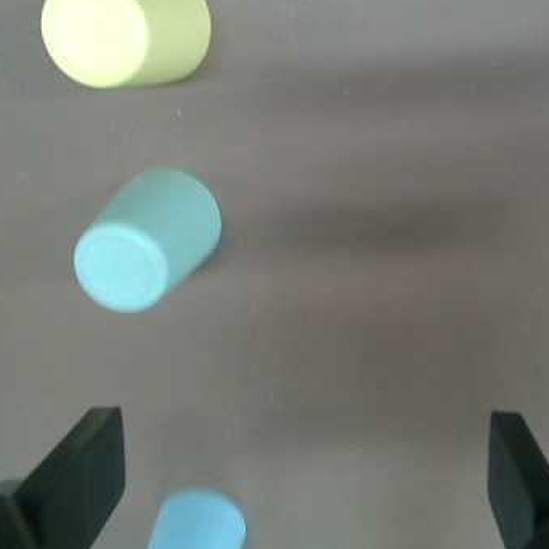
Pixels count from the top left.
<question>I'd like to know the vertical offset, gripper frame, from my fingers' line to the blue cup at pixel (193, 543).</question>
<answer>down: 9.3 in</answer>
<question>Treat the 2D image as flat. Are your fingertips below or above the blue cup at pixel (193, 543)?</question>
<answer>above</answer>
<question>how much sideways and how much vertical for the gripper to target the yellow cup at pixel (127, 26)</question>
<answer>left: 4.0 in, up: 5.1 in</answer>
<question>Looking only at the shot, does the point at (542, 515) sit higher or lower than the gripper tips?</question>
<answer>lower</answer>
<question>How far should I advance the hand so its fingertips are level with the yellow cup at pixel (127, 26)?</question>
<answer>6.5 in</answer>
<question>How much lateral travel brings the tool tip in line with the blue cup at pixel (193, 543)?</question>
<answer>left: 4.3 in</answer>
